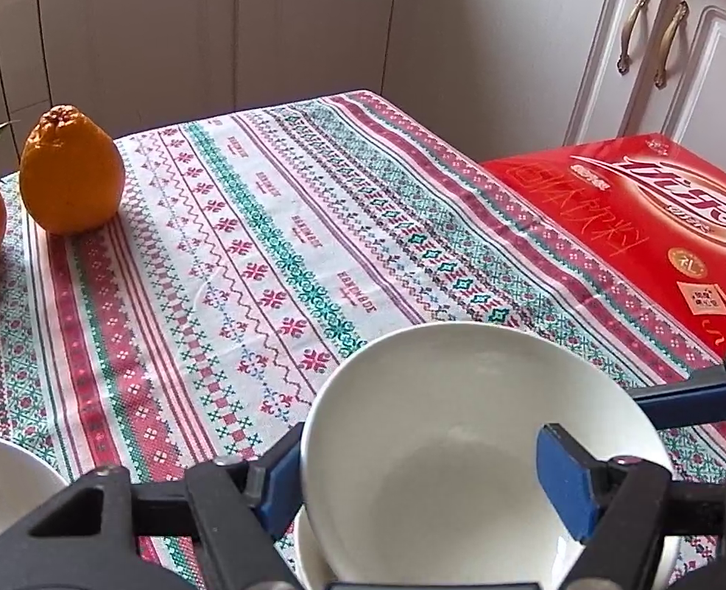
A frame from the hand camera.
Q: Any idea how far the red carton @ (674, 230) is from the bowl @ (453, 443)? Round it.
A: 40 centimeters
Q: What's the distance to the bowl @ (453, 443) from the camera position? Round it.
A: 17 centimeters
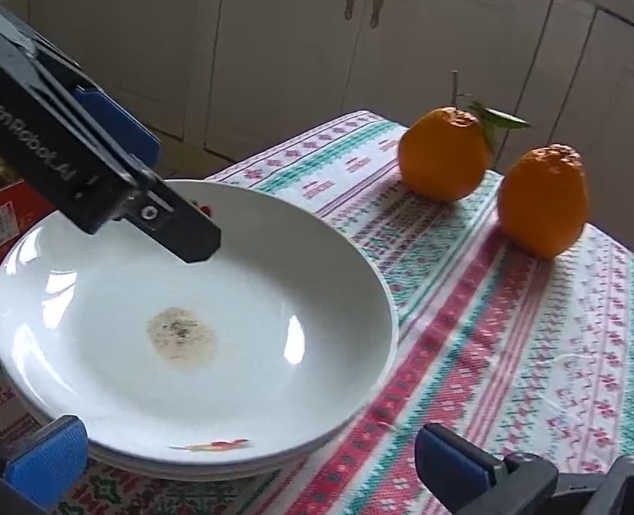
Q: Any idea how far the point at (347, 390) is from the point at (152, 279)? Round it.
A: 12 centimeters
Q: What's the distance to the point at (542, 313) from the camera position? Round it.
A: 34 centimeters
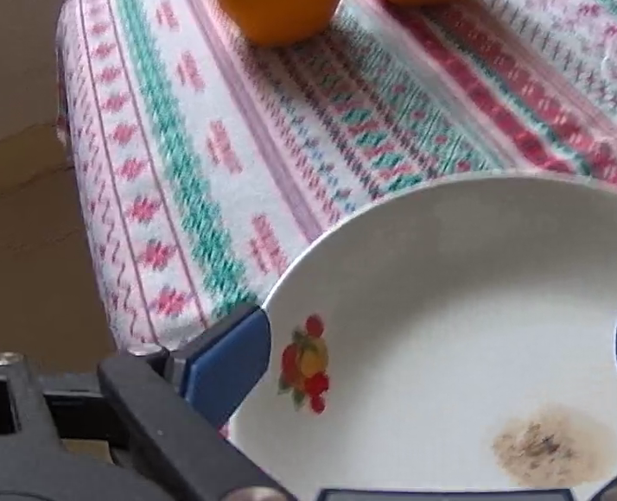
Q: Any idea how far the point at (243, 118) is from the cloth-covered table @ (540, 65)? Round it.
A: 17 centimeters
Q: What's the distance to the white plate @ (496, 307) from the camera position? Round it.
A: 23 centimeters
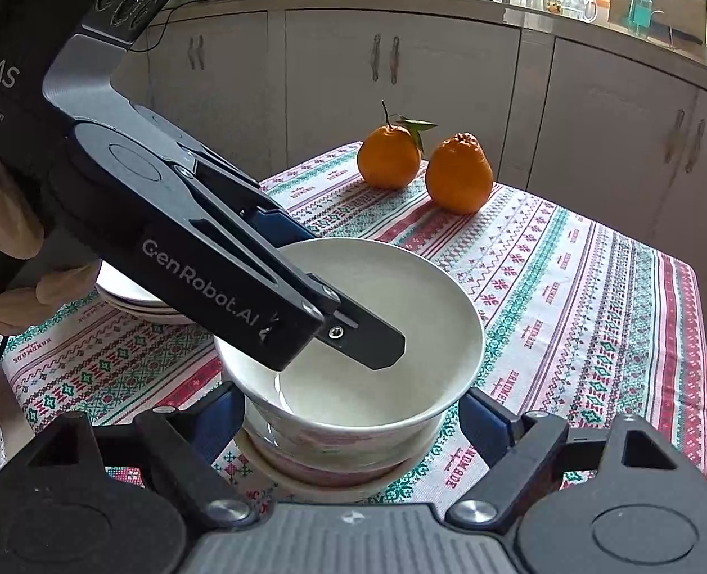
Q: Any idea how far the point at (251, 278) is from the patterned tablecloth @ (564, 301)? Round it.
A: 35 centimeters
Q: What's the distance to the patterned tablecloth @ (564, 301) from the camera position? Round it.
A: 36 centimeters
